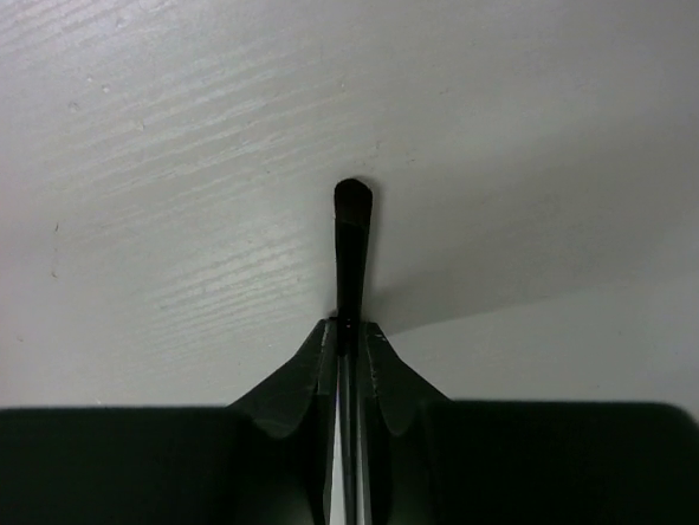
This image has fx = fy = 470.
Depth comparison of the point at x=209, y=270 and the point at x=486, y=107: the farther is the point at x=209, y=270.
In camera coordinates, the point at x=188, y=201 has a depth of 13.2 cm.
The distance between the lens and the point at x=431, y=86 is 11.2 cm.
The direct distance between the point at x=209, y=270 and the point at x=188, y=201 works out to 2.3 cm.
